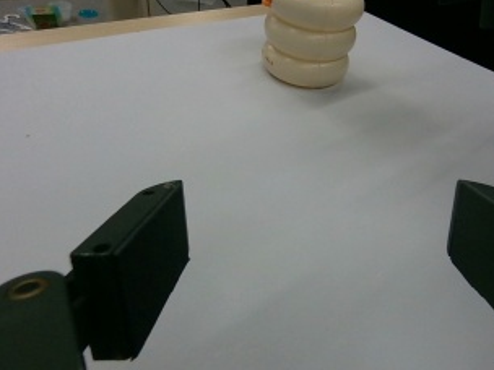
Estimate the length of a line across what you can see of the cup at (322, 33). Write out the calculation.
Real span ≈ 9.5 cm
Edges: (266, 32), (355, 35)
Span in the image = √((355 − 266)² + (35 − 32)²) = 89 px
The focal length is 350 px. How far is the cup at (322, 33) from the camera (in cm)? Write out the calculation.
Depth = focal length × real span ÷ span in the image = 350 × 9.5 ÷ 89 = 37.4 cm
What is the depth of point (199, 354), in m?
0.18
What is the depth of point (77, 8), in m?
2.02
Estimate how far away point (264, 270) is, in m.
0.22
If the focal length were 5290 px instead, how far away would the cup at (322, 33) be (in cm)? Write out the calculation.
Depth = focal length × real span ÷ span in the image = 5290 × 9.5 ÷ 89 = 564.7 cm
